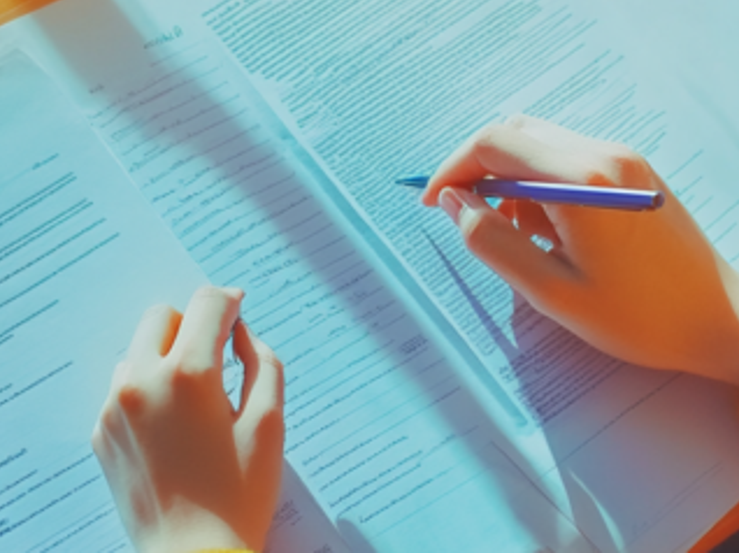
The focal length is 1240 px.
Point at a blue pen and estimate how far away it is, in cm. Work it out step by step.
Pixel: (561, 194)
Edges: (398, 180), (661, 200)
Size in the image = sqrt((661 - 398)^2 + (200 - 180)^2) = 264 px
Actual size ≈ 12.5 cm
Distance = focal length * actual size / size in the image = 1240 * 12.5 / 264 = 58.7 cm
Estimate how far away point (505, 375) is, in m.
0.635
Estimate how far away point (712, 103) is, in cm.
68.7
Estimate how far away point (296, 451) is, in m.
0.618
